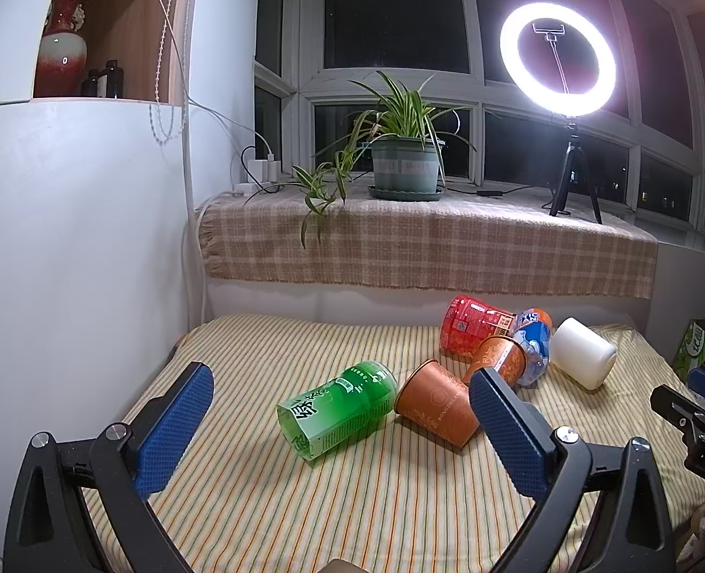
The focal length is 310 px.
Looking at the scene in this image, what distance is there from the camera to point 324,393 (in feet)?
0.928

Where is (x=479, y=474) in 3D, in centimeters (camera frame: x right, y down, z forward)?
(12.5, 18.2, 24.3)

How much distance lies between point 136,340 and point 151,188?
0.236 m

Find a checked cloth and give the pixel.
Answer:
(428, 247)

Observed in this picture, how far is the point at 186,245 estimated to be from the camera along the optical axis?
0.502 metres

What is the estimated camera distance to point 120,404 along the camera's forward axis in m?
0.333

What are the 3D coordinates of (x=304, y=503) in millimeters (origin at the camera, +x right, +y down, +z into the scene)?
(-40, 191, 223)

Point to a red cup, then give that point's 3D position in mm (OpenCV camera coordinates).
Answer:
(473,323), at (160, 49, 388)

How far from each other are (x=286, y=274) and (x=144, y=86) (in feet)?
1.496

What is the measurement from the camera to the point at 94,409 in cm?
27.9

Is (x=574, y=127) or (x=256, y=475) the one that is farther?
(x=574, y=127)

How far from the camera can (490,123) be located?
3.362 ft

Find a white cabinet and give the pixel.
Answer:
(49, 262)

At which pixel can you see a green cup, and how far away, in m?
[337,417], 0.266 m

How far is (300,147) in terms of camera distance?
1.107 meters

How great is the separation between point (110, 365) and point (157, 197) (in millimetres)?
269

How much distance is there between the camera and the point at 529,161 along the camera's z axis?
1.067 meters

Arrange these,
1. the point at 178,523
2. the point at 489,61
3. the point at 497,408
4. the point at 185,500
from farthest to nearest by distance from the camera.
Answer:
the point at 489,61, the point at 185,500, the point at 178,523, the point at 497,408

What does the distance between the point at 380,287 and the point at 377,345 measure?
101mm

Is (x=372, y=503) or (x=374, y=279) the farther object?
(x=374, y=279)

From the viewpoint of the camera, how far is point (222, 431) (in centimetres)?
29.2

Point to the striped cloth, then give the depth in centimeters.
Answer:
(337, 515), 21.2 centimeters

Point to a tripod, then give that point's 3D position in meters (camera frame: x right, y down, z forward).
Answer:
(573, 147), at (0.439, -0.269, 0.452)
